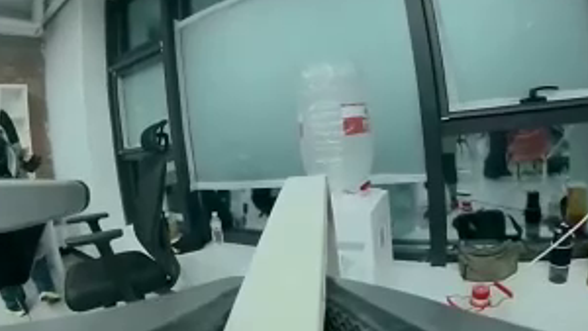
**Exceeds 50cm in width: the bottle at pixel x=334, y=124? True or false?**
false

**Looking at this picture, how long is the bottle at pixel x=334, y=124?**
approx. 42.0cm

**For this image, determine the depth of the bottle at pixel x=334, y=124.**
approx. 93.9cm

